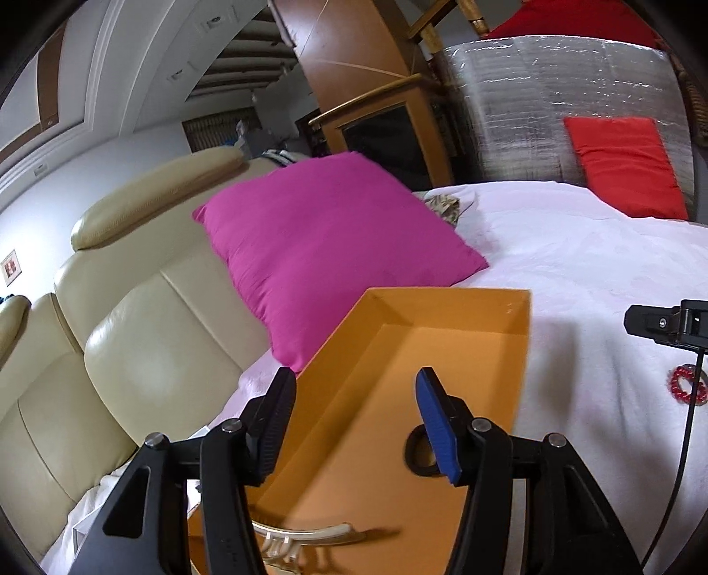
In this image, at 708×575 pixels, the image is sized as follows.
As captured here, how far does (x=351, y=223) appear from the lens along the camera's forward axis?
15.08 inches

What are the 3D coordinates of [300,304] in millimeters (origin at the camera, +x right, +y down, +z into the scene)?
(-67, -1, 341)

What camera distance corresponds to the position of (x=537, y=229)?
445 mm

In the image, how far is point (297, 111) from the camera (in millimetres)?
4067

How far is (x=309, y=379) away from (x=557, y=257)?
1.473ft

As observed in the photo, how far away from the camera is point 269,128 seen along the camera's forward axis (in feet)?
11.664

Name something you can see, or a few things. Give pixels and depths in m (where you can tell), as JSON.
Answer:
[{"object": "pale hair clip", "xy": [305, 533], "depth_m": 0.147}, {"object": "pink pillow", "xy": [319, 234], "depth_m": 0.366}, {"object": "white sheet", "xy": [575, 265], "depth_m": 0.333}, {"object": "black ring", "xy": [418, 453]}, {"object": "orange box", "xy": [442, 354], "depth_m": 0.292}]

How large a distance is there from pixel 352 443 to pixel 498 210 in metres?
0.524

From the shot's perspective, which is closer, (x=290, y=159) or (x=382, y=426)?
(x=382, y=426)

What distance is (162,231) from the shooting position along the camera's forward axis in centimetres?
45.4

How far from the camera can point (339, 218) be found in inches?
15.07

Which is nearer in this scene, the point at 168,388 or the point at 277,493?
the point at 277,493

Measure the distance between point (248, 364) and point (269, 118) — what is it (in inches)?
199.88

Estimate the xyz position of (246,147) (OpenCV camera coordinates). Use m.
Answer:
(-1.530, -2.257, 3.211)

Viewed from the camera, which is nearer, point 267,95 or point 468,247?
point 468,247

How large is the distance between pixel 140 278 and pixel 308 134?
16.503 ft

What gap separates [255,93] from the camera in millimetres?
3438

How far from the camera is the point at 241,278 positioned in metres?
0.370
